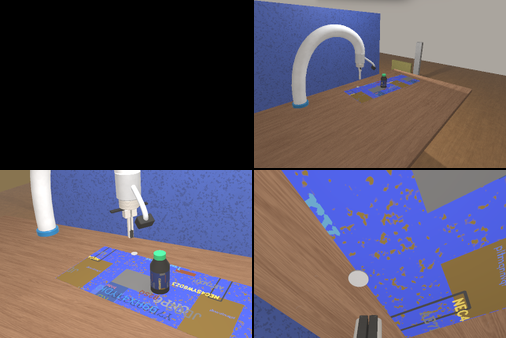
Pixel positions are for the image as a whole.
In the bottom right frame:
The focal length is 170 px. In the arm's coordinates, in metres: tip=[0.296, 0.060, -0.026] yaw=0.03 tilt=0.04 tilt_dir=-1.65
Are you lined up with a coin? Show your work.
Coin: pixel (358, 278)
Where the gripper would land: (373, 265)
Gap right in the picture ≈ -0.016 m
Gap up in the picture ≈ -0.016 m
Picture right, in the arm's axes = (cos(yaw), sin(yaw)) = (cos(0.03), sin(0.03)) = (1.000, 0.030)
Picture up, in the arm's axes = (-sin(yaw), cos(yaw)) = (-0.030, 1.000)
Move = gap right × picture right + gap up × picture up = -0.016 × (1.000, 0.030) + (-0.016) × (-0.030, 1.000) = (-0.016, -0.016) m
New position = tip + move = (0.296, 0.060) + (-0.016, -0.016) = (0.280, 0.044) m
Distance to move = √((-0.016)² + (-0.016)²) = 0.023 m
Lined up (within 0.02 m)? 0.023 ≥ 0.02, so no
